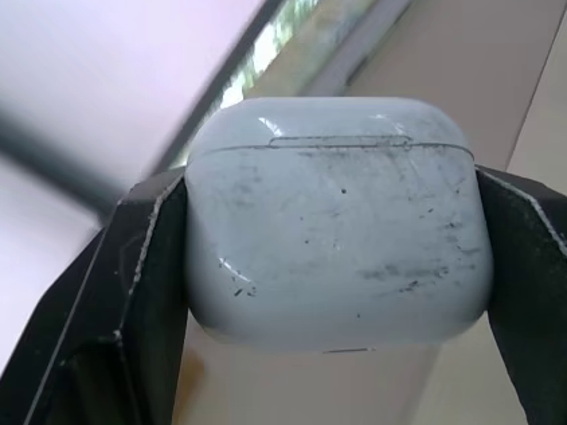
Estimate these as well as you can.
Would a ruler show the case as wider than 2.4 cm?
A. No B. Yes
Answer: B
